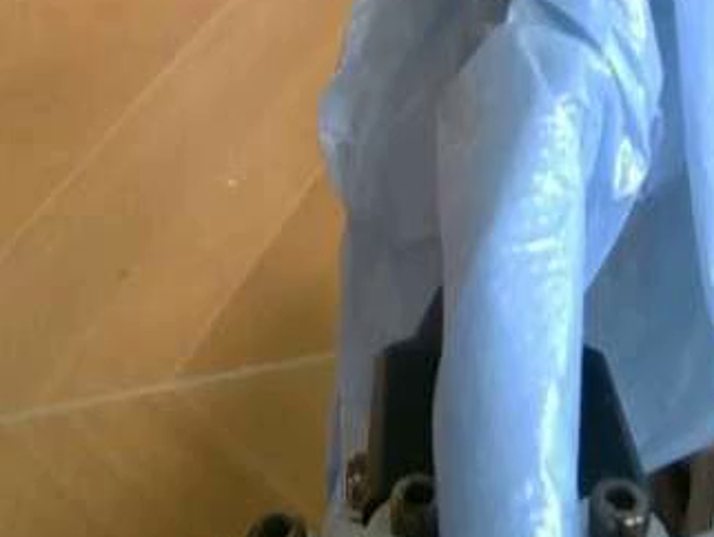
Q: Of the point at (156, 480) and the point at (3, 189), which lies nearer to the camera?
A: the point at (156, 480)
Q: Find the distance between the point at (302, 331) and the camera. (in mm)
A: 485 mm
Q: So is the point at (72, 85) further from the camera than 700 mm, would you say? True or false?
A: false
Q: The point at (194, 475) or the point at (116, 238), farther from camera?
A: the point at (116, 238)
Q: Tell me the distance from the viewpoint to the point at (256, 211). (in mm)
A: 524 mm
